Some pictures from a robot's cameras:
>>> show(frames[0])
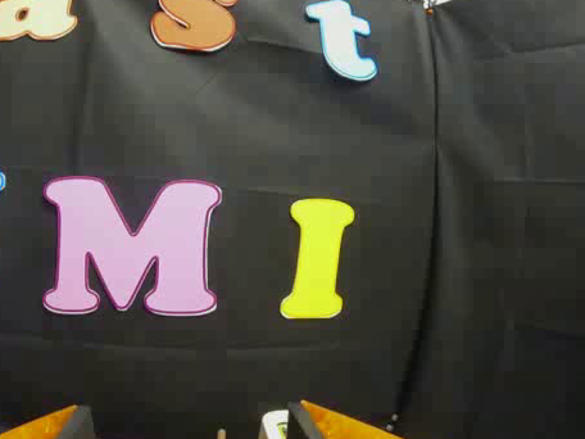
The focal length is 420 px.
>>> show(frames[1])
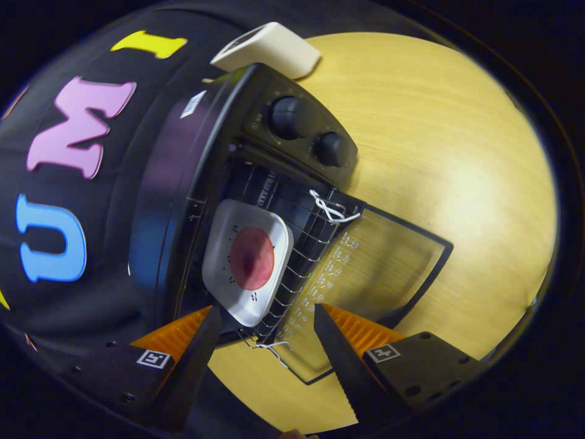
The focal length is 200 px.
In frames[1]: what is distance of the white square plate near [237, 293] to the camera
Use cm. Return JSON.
{"value_cm": 23.0}
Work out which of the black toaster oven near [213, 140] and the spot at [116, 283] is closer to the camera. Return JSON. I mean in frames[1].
{"value": "black toaster oven near [213, 140]"}
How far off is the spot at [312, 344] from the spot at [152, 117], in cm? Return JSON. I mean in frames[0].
{"value_cm": 65.3}
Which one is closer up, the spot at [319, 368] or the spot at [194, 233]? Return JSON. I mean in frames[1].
{"value": "spot at [194, 233]"}
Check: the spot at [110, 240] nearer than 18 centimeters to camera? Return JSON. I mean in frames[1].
{"value": false}
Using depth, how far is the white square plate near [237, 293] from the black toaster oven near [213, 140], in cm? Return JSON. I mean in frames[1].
{"value_cm": 20.7}
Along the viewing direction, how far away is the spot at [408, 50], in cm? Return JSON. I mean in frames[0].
{"value_cm": 106.1}
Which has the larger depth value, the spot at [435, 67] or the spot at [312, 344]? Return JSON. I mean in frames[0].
{"value": "spot at [435, 67]"}
